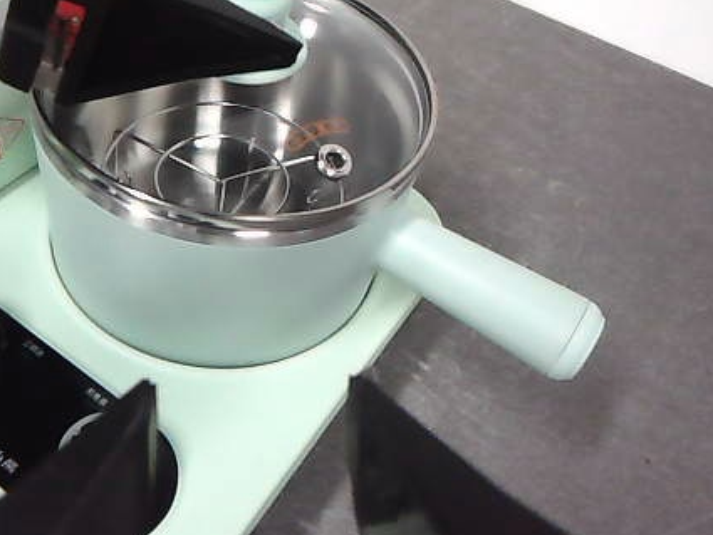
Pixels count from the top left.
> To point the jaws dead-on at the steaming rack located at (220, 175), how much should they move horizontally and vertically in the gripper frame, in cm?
left 1.4 centimeters, down 3.1 centimeters
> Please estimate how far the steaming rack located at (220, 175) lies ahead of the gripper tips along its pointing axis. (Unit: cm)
22.0 centimeters
